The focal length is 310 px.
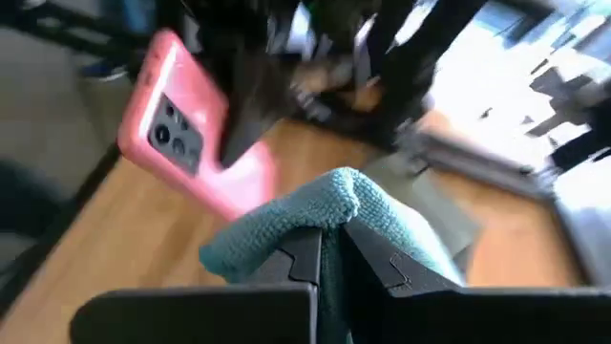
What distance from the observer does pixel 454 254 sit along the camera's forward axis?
0.43m

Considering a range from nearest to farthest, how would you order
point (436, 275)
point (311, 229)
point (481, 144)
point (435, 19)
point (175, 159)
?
1. point (436, 275)
2. point (311, 229)
3. point (175, 159)
4. point (435, 19)
5. point (481, 144)

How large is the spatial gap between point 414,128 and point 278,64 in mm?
424

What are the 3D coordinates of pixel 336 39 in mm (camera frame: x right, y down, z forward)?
(20, -87, 202)

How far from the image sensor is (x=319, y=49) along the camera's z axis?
20.8cm

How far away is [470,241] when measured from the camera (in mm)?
449

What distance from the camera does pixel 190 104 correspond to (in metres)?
0.16

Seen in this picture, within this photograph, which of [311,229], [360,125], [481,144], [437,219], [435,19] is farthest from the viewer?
[481,144]

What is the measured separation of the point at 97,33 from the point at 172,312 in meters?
0.62

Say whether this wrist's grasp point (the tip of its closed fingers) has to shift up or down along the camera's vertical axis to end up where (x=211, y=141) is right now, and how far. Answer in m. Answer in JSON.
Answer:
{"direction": "up", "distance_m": 0.036}

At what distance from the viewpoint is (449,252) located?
42.7 cm

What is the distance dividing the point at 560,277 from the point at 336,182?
1.903 ft

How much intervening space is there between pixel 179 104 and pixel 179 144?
2.0 cm

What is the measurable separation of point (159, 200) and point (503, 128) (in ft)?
2.27

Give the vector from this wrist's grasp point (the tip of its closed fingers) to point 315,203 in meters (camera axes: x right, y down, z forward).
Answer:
(-0.008, -0.009, -0.017)

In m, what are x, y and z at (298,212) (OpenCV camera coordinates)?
(-0.002, 0.012, 0.090)

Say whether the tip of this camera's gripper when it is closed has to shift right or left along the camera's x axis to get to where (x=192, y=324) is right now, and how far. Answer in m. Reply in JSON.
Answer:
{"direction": "left", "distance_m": 0.024}

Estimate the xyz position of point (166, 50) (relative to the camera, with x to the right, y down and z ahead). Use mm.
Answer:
(-65, -57, 145)

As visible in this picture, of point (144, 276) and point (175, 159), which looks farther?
point (144, 276)

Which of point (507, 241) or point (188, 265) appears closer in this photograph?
point (188, 265)

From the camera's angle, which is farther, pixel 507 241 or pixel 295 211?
pixel 507 241

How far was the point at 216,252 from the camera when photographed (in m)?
0.09

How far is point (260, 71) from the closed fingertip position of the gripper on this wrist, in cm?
13.0

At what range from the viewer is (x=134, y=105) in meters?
0.13

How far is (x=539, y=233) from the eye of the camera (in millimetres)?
531

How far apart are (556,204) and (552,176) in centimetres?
5.8

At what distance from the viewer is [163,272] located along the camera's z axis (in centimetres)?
33.9
